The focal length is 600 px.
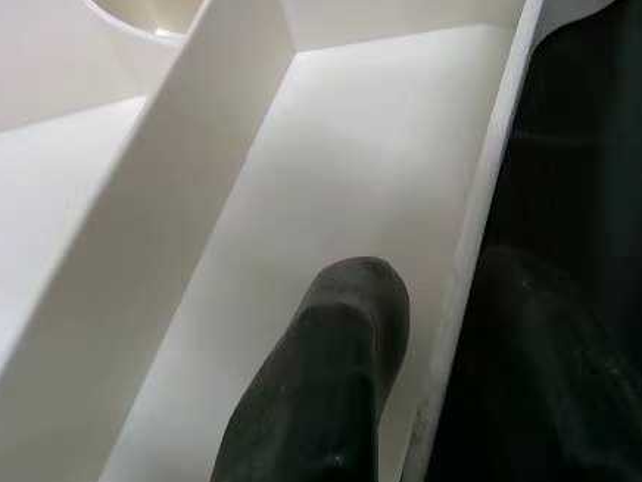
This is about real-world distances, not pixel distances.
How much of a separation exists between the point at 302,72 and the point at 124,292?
78mm

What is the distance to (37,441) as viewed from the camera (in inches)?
4.10

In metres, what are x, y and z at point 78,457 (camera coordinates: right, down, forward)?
(-0.044, 0.040, 0.114)

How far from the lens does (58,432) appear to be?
0.108 metres

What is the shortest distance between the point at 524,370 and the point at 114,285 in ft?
0.258

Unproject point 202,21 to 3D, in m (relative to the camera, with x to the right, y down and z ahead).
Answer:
(-0.025, -0.047, 0.131)

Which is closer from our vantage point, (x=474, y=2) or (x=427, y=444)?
(x=427, y=444)

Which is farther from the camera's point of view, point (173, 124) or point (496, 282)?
point (173, 124)

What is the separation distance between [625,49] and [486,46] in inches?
1.34

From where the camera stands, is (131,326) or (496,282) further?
(131,326)

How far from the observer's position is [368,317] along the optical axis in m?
0.077

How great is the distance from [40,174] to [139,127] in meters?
0.066

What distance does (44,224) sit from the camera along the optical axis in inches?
6.18

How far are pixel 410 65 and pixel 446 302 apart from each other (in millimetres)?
99

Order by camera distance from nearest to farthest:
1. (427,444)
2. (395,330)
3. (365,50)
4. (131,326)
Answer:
(427,444) < (395,330) < (131,326) < (365,50)

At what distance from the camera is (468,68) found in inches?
5.73

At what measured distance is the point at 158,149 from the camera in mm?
122

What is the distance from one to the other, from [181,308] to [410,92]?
7.6cm

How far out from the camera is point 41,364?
102mm

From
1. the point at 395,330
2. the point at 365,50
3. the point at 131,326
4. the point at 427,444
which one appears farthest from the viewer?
the point at 365,50

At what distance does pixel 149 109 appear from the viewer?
0.386ft

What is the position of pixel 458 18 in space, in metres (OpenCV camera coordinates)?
(0.036, -0.057, 0.151)

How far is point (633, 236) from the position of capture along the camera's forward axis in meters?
0.113
